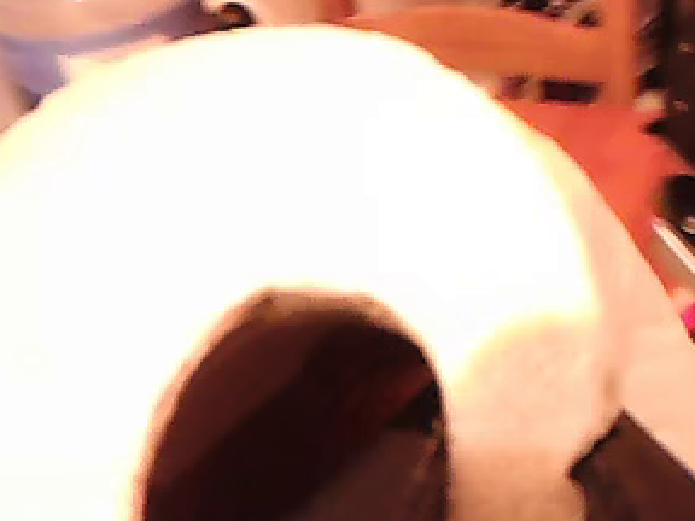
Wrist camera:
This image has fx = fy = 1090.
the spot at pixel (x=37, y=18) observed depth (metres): 0.77
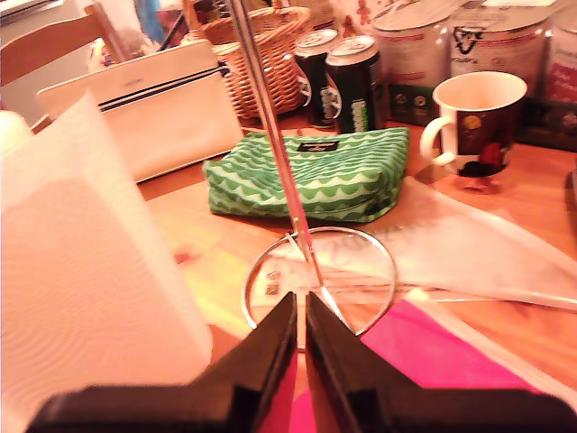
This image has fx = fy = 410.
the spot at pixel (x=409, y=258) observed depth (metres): 0.36
